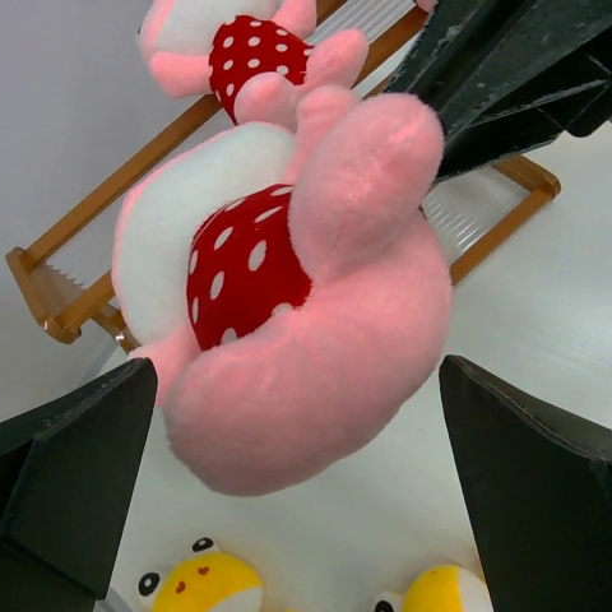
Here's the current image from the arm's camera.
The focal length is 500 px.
Operator: Which way should the camera pan to bring the yellow toy at pixel (x=213, y=580) to the middle of the frame: left or right?
Robot: Left
Operator: Sorting the pink stuffed toy at pixel (x=239, y=50) and the yellow toy at pixel (x=213, y=580) by pixel row counted from the top, smallest first, which ends up first in the list: the pink stuffed toy at pixel (x=239, y=50) or the yellow toy at pixel (x=213, y=580)?
Robot: The pink stuffed toy
Operator: If the robot must leave behind whichever item appears nearer the bottom of the photo, which of the pink stuffed toy at pixel (x=239, y=50) or the yellow toy at pixel (x=213, y=580) does it take?
Robot: The pink stuffed toy
